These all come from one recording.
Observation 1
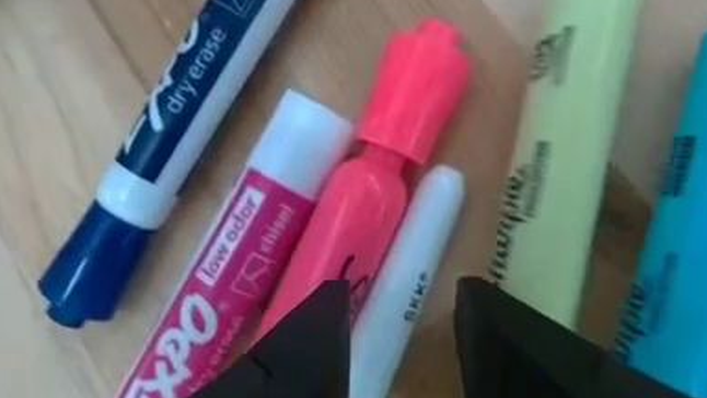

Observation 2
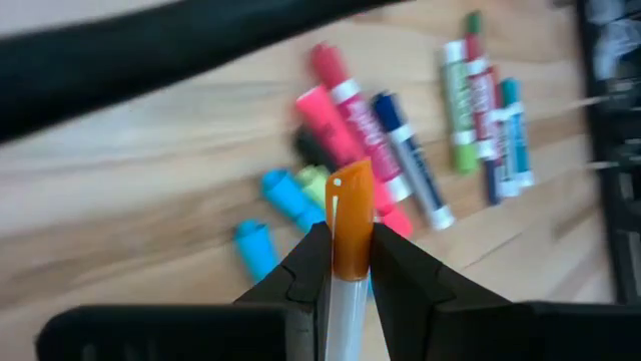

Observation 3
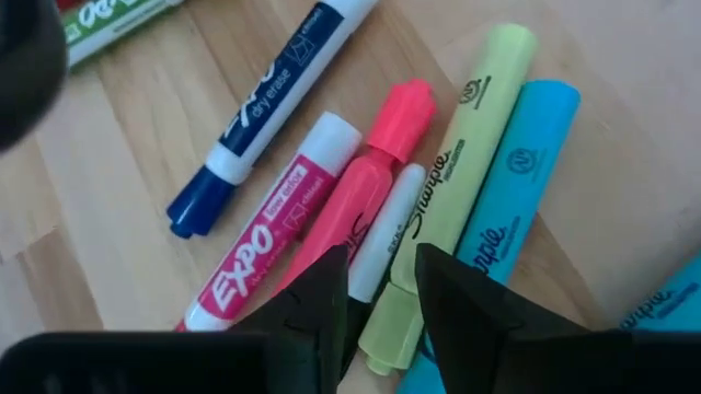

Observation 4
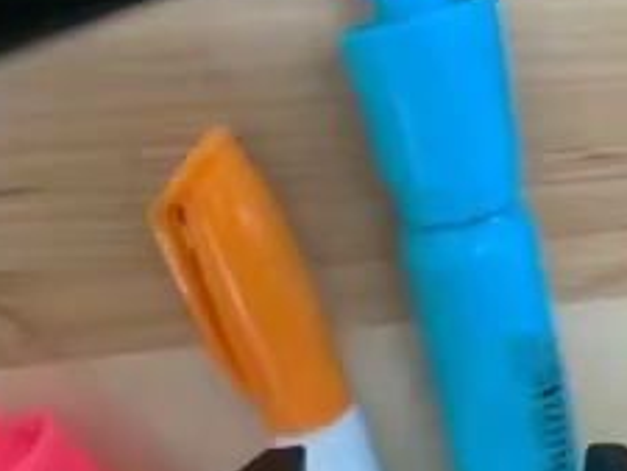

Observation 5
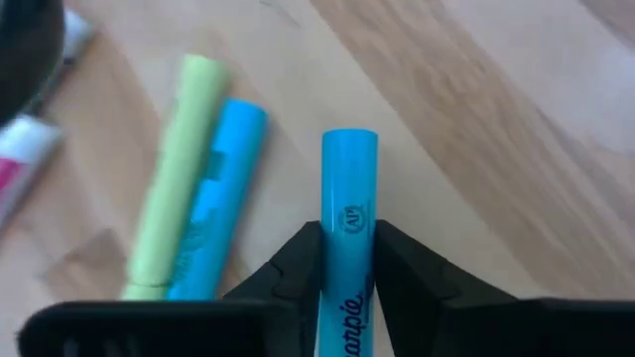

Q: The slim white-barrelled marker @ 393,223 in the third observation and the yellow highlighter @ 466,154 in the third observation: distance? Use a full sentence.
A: The slim white-barrelled marker @ 393,223 in the third observation and the yellow highlighter @ 466,154 in the third observation sit about 1.3 inches from each other.
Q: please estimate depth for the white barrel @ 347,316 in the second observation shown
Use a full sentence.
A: The white barrel @ 347,316 in the second observation shown is at a depth of 4.2 inches.
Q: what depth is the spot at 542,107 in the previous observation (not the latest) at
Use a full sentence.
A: The camera sees the spot at 542,107 in the previous observation (not the latest) at a depth of 4.7 inches.
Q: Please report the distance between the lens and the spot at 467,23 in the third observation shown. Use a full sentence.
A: The estimated depth of the spot at 467,23 in the third observation shown from the camera is 5.3 inches.
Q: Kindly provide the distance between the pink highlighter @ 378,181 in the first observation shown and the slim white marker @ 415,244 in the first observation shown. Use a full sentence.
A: The real-world distance between the pink highlighter @ 378,181 in the first observation shown and the slim white marker @ 415,244 in the first observation shown is approximately 0.6 inches.
